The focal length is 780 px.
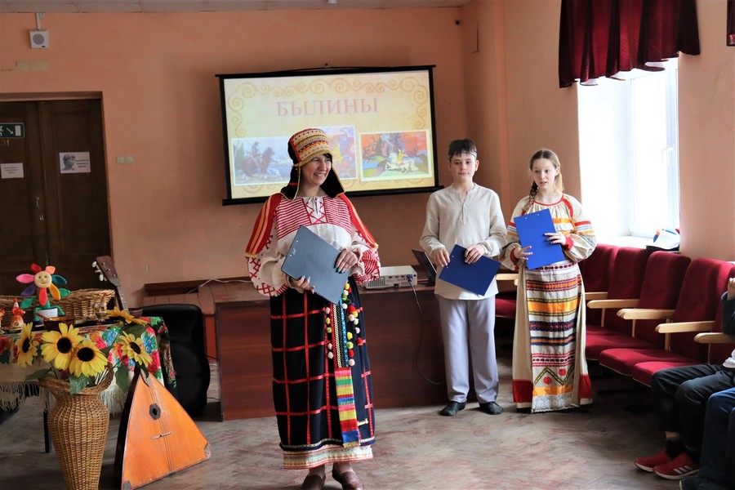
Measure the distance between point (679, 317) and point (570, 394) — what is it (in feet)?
2.47

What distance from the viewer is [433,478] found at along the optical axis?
356 centimetres

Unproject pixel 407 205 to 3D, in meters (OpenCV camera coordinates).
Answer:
(0.40, -0.39, 7.69)

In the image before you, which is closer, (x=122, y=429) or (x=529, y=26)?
(x=122, y=429)

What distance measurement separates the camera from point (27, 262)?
725 centimetres

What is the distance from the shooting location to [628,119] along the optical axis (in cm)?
576

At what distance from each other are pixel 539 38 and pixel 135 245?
13.2ft

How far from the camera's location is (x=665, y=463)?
346 cm

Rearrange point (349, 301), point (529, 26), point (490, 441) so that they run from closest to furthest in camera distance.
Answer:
1. point (349, 301)
2. point (490, 441)
3. point (529, 26)

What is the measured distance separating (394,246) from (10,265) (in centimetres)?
360

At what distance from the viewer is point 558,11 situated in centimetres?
582

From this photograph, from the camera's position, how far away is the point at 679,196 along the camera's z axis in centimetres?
458

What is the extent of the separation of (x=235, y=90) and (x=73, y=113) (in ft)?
5.05

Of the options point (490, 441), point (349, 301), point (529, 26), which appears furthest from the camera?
point (529, 26)

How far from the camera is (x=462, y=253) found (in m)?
4.30

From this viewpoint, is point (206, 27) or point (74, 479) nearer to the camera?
point (74, 479)

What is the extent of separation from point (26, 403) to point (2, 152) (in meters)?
2.82

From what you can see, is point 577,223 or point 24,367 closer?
point 24,367

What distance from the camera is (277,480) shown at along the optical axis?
143 inches

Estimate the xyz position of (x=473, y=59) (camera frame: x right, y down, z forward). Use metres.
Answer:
(1.00, -1.76, 7.39)

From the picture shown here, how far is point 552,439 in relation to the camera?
401 centimetres

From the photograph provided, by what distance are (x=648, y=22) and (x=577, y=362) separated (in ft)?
6.59

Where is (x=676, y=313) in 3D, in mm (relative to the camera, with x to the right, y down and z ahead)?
(1656, 365, 4180)
